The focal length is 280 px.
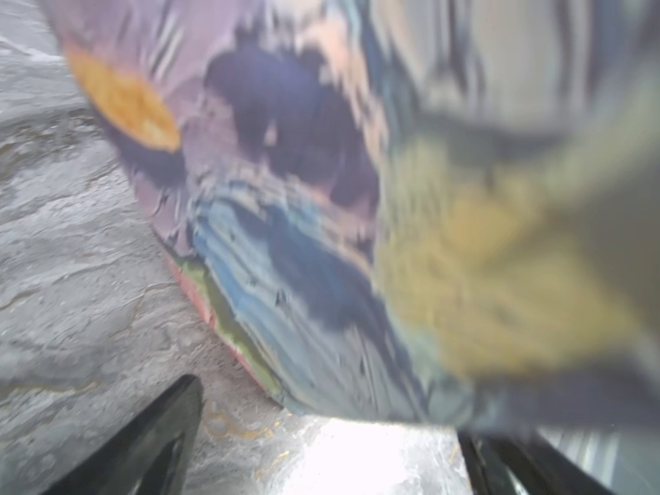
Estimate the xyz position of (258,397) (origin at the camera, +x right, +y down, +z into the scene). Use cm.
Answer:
(-4.6, 9.0, 18.2)

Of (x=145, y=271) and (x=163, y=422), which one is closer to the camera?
(x=163, y=422)

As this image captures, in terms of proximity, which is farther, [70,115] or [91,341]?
[70,115]

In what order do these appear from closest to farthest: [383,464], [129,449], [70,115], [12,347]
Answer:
[129,449] < [12,347] < [383,464] < [70,115]

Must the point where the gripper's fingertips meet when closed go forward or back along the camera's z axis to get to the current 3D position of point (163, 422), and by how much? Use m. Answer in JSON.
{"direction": "back", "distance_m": 0.020}

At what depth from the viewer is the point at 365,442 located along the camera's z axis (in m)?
0.19

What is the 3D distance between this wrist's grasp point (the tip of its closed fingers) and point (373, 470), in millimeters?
133

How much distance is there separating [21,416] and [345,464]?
0.18m

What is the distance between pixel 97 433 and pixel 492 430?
18.5 centimetres

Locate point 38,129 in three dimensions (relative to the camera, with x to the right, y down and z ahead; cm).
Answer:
(-21.8, -8.2, 20.0)

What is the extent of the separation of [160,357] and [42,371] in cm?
5.5

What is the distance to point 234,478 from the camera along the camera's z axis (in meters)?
0.16

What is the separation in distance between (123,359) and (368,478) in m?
0.17

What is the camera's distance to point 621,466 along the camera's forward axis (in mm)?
265

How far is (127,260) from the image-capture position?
0.613 feet

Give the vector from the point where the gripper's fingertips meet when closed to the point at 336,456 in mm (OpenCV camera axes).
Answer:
(5, 80, 88)

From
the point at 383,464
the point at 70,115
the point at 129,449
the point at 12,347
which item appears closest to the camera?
the point at 129,449

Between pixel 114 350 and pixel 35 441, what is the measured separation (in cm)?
4.5

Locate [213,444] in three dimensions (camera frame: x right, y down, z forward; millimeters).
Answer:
(-67, 106, 164)

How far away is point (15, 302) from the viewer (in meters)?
0.16

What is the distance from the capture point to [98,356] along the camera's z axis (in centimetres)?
16.1

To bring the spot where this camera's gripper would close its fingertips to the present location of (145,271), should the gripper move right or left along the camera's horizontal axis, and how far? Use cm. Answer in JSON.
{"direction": "left", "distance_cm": 12.5}

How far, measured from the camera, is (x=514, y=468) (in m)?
0.07

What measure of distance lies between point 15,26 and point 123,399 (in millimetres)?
313

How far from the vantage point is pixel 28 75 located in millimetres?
215

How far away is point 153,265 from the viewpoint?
0.19 meters
